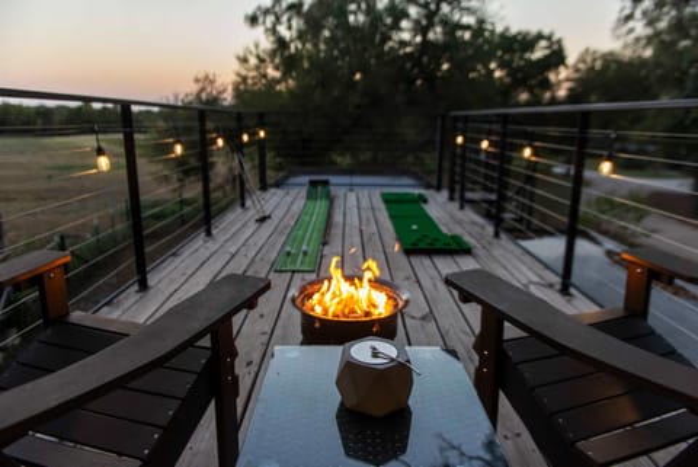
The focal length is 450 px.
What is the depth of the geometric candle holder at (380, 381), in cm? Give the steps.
Edges: (336, 375), (415, 375)
True span ≈ 17.0 cm
Span in pixels = 415 - 336 = 79 px
Depth = focal length × true span / span in pixels = 450 × 17.0 / 79 = 96.8 cm
